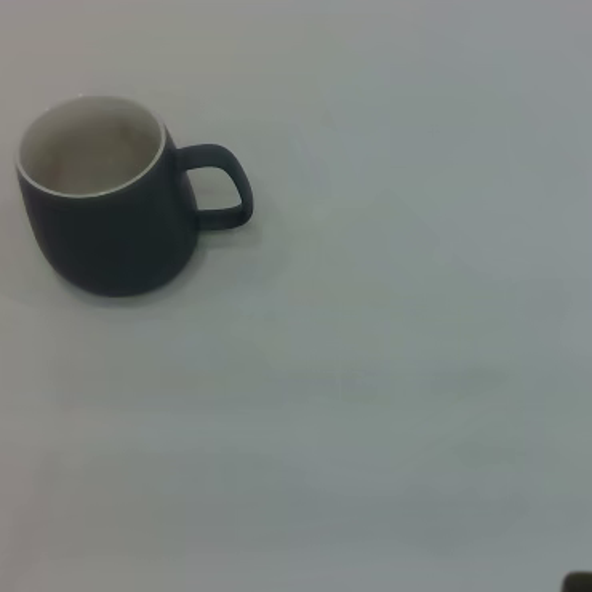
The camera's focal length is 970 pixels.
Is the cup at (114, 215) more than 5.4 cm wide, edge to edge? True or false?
true

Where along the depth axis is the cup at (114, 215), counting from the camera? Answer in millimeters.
519

